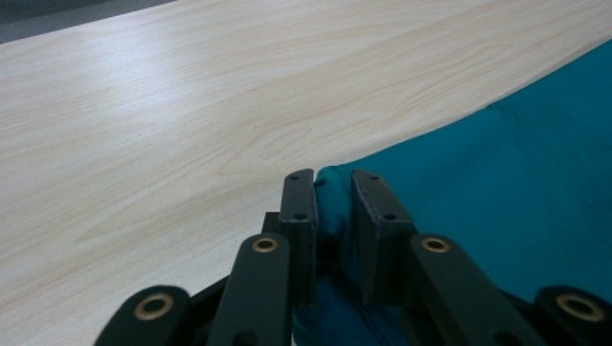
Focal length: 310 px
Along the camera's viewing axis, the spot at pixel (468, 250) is 6 inches out.
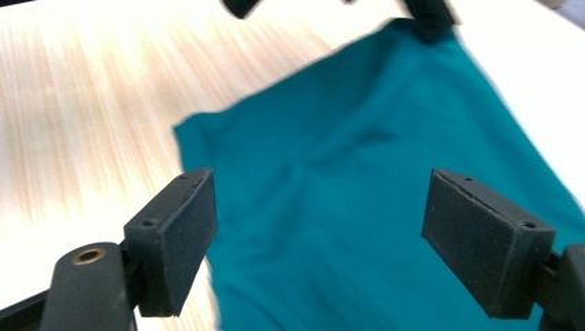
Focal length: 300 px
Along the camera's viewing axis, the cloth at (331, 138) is 8 inches out.
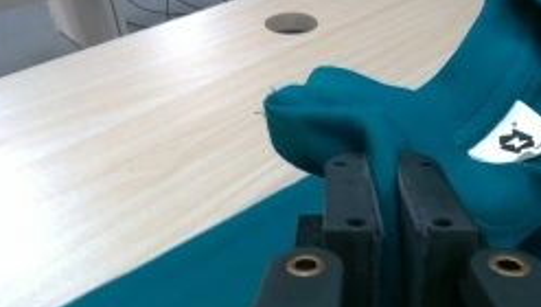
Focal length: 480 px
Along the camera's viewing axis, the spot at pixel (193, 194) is 11 inches out.
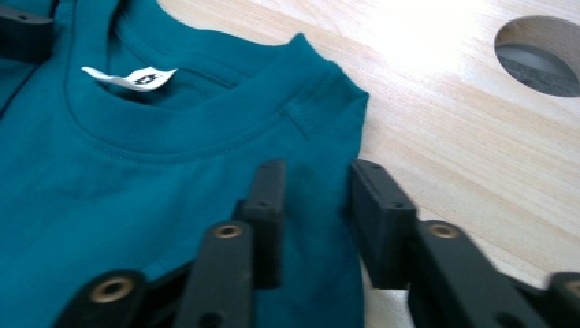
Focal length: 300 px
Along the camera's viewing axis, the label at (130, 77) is 5 inches out.
